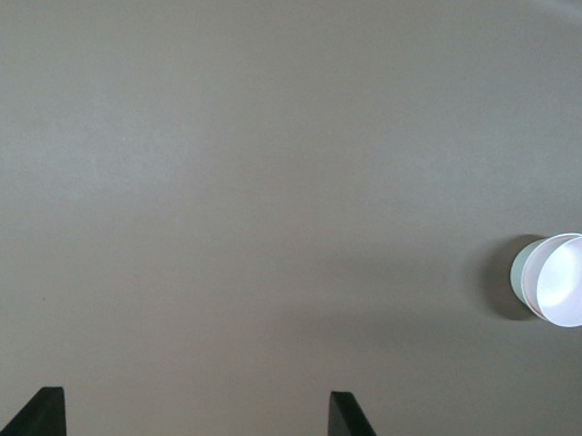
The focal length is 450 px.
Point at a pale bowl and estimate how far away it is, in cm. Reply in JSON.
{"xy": [558, 280], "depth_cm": 59.6}
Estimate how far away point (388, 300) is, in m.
0.627
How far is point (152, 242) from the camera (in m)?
0.636
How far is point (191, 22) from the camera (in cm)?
60.5
